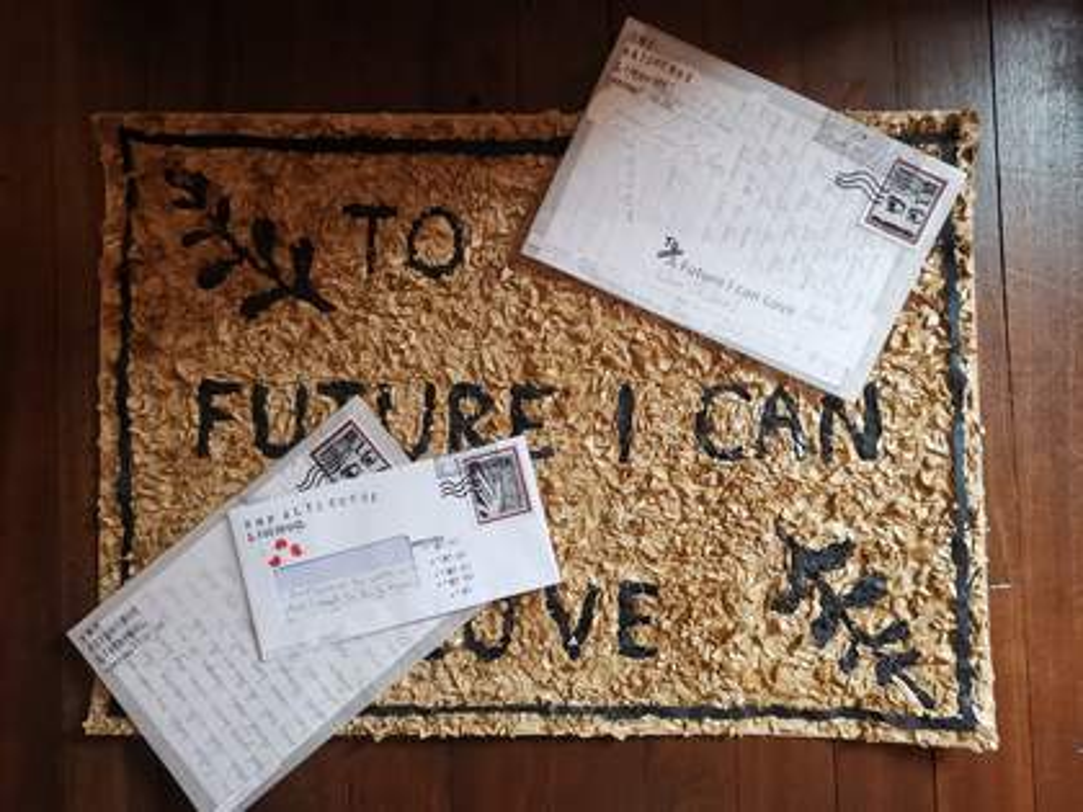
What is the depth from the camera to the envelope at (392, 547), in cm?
60.0
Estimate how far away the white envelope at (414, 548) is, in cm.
60.0
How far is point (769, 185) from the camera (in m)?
0.593
